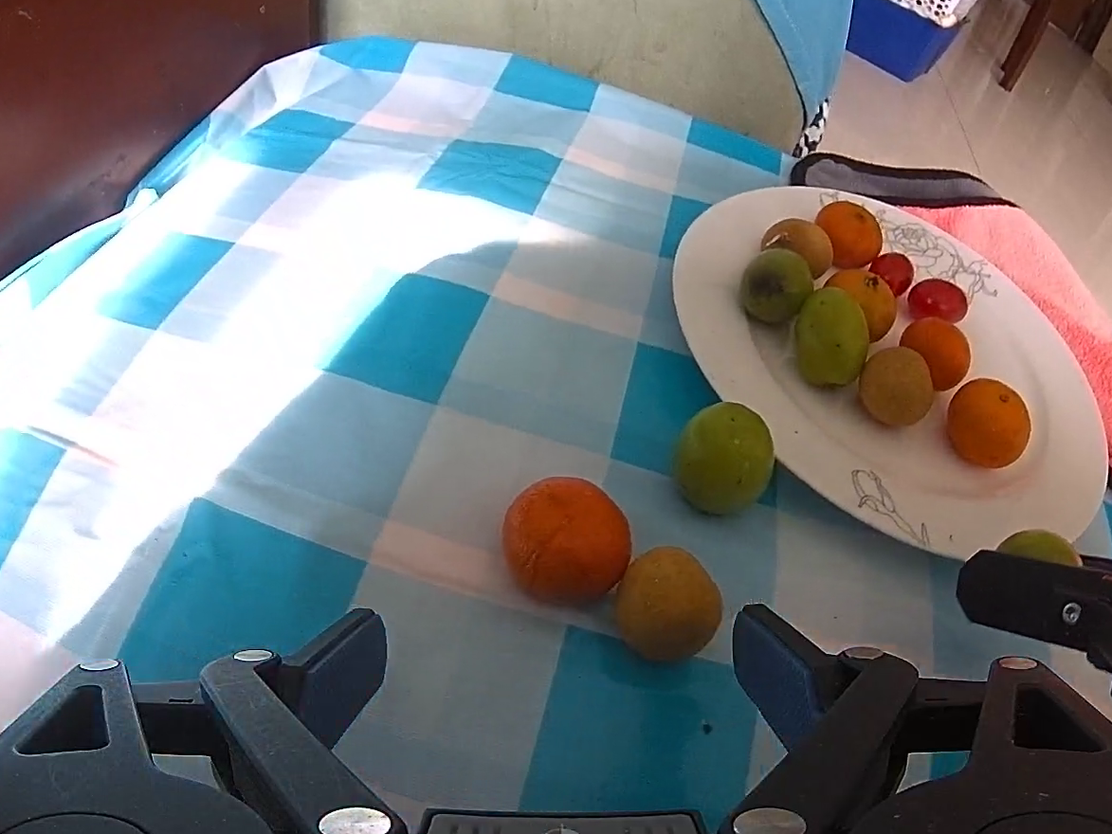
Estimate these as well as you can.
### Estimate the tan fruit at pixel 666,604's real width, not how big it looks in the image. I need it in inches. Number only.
1.0

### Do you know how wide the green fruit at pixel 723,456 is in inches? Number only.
1.1

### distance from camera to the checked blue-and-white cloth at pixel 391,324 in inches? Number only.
9.4

